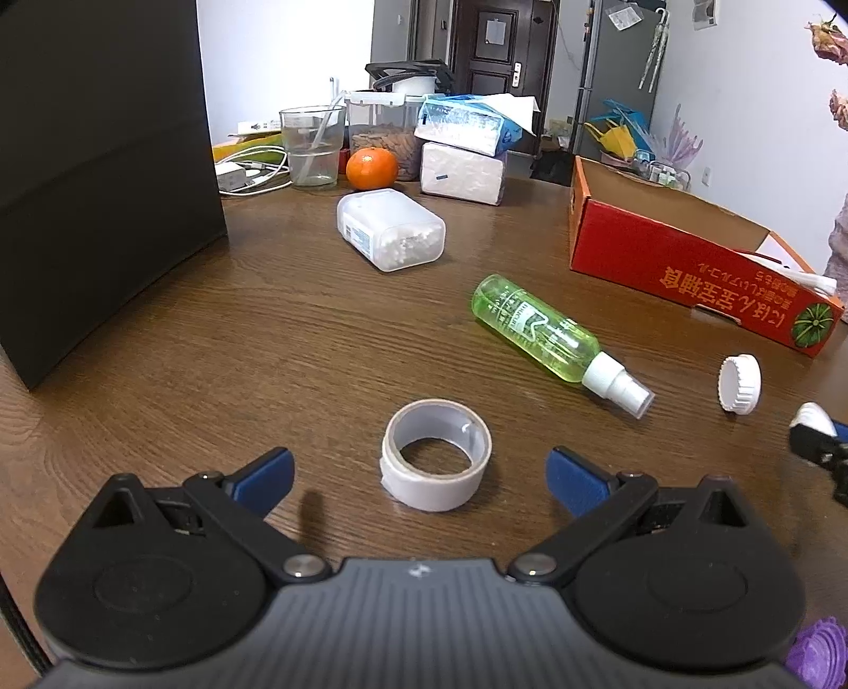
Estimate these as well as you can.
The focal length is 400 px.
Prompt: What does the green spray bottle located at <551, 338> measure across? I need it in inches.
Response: Around 1.2 inches

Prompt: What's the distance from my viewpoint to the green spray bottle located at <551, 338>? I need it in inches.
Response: Around 8.7 inches

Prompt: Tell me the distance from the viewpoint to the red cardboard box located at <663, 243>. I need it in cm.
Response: Around 28.8 centimetres

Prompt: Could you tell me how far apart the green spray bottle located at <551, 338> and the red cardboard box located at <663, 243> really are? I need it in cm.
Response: Around 17.4 centimetres

